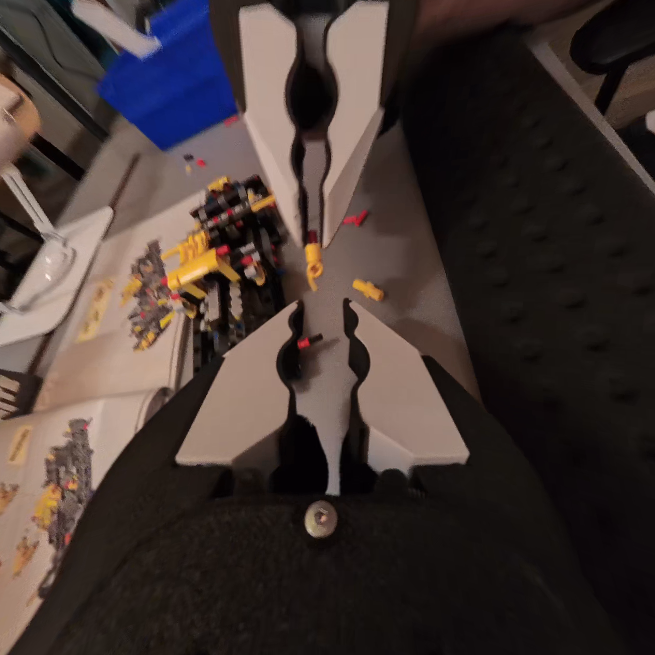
**Question:** The point at column 455, row 438 vs the black perforated mat at pixel column 549, row 248: is the first one nearer the camera?
**Answer:** yes

**Question:** How far off is the red pin at pixel column 313, row 237 from the black perforated mat at pixel column 549, row 248?
**Answer:** 12.5 centimetres

**Question:** Estimate the camera's range to the blue bin at pixel column 170, row 81.
**Answer:** 37.8 centimetres

**Question:** What's the distance to the red pin at pixel column 313, row 237 from the camera position?
**Answer:** 14.0 centimetres

**Question:** depth of the point at column 27, row 255
**Answer:** 189.8 centimetres

**Question:** From the camera, how far is the point at column 300, row 60?
**Answer:** 12.2 centimetres

**Question:** Please identify which of the point at column 310, row 171 and the point at column 650, row 404 is nearest the camera.
**Answer:** the point at column 650, row 404

**Question:** What's the straight distance from the blue bin at pixel column 170, row 81 over to the point at column 300, row 60?
**Answer:** 39.4 centimetres

